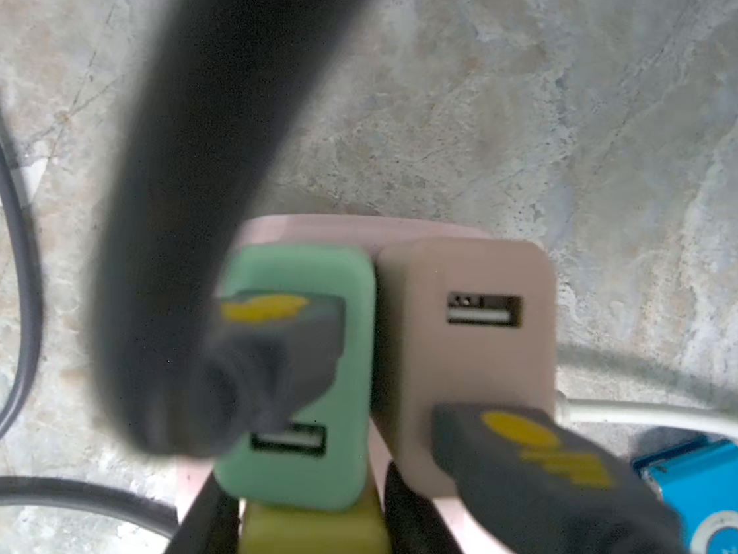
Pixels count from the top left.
- If you stretched a string from the tan block seen at (468, 363) straight to the green block seen at (299, 479), how long would it be, in cm? Round it.
- 3 cm
- The tan block seen at (468, 363) is how far from the camera, in cm? Round it.
- 8 cm
- I want to know how far the yellow charger block seen at (312, 552) is from the camera. Measure in cm. Round it.
- 7 cm
